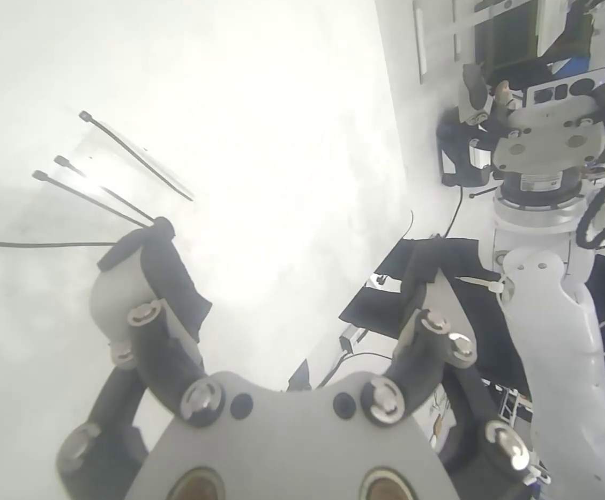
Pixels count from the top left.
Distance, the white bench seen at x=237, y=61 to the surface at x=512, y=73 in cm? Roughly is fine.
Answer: 320 cm
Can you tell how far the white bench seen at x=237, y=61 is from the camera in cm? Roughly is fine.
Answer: 23 cm
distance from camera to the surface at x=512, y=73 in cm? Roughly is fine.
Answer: 219 cm
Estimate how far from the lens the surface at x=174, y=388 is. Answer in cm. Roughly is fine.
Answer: 7 cm
